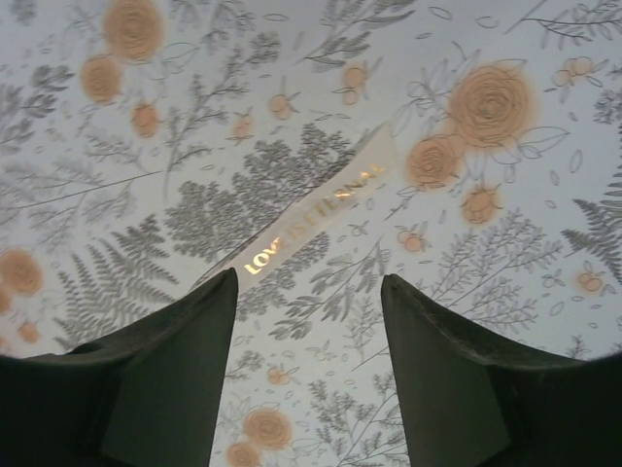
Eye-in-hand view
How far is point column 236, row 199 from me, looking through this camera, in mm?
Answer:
256 mm
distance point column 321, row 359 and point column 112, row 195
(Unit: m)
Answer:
0.192 m
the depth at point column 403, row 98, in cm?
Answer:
21.9 cm
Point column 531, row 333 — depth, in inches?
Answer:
9.6 in
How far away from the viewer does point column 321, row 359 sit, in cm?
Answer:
27.9 cm
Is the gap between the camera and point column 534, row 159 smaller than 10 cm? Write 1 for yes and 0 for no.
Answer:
0
